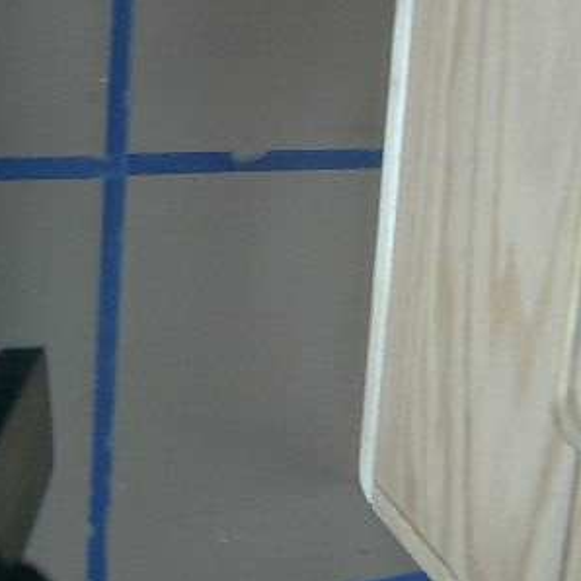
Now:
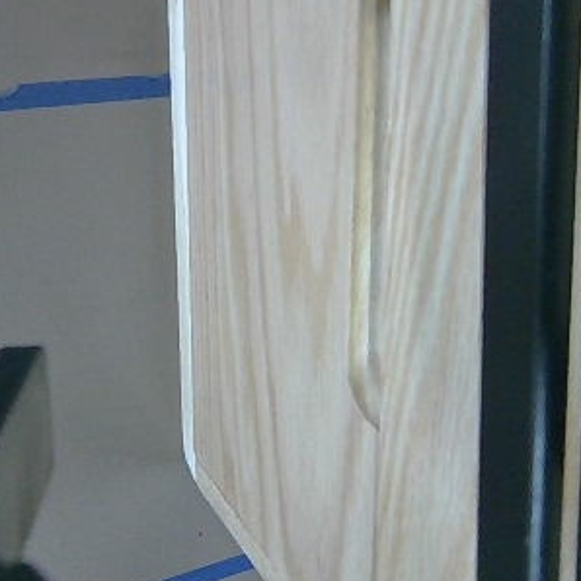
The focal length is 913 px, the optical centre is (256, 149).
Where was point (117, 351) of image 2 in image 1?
[318, 381]
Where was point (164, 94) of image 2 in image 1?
[377, 165]
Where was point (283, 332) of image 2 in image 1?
[487, 371]
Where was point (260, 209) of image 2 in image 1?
[471, 269]
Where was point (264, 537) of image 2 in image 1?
[445, 546]
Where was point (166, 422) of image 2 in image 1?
[350, 447]
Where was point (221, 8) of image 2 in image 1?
[446, 104]
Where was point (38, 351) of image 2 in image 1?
on the gripper
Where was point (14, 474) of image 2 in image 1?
on the gripper
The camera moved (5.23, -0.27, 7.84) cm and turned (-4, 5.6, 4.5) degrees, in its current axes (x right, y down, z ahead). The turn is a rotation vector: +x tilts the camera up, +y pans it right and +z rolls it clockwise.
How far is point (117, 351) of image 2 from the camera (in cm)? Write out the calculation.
Same point in image 1: (318, 381)
Lens distortion: small
Corrected for the turn = (318, 381) rotated by (4, -5.6, -4.5) degrees = (244, 312)
Parallax in x = 244 - 117 = 127 px
Pixels from centre = 244 - 256 = -12 px
Depth = (focal length * move right - pixels from centre * move ahead) / parallax = (913 * 5.23 - (-12) * 7.84) / 127 = (4774.99 - (-94.08)) / 127 = 4869.07 / 127 = 38.3 cm
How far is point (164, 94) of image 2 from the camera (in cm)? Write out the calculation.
Same point in image 1: (377, 165)
Lens distortion: small
Corrected for the turn = (377, 165) rotated by (4, -5.6, -4.5) degrees = (286, 95)
Parallax in x = 286 - 164 = 122 px
Pixels from centre = 286 - 256 = 30 px
Depth = (focal length * move right - pixels from centre * move ahead) / parallax = (913 * 5.23 - 30 * 7.84) / 122 = (4774.99 - 235.2) / 122 = 4539.79 / 122 = 37.2 cm
